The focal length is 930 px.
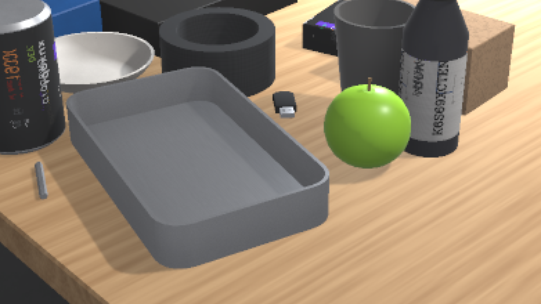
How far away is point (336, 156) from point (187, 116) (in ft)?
0.49

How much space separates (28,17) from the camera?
2.323 feet

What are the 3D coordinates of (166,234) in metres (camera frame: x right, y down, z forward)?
(-0.067, 0.053, 0.605)

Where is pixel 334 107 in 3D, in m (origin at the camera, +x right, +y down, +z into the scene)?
(0.049, -0.034, 0.705)

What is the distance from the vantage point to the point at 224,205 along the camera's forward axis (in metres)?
0.68

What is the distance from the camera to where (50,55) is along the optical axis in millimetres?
731

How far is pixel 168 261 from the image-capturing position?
0.62 meters

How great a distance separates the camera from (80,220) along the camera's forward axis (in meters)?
0.67

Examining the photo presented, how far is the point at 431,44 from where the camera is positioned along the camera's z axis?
0.69 m

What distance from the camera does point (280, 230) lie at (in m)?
0.64

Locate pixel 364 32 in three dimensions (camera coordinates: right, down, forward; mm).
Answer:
(74, -94, 725)

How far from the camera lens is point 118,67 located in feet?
2.89

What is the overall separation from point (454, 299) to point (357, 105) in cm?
17.4

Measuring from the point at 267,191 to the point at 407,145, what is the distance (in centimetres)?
12.7

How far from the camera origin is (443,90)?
70.8cm
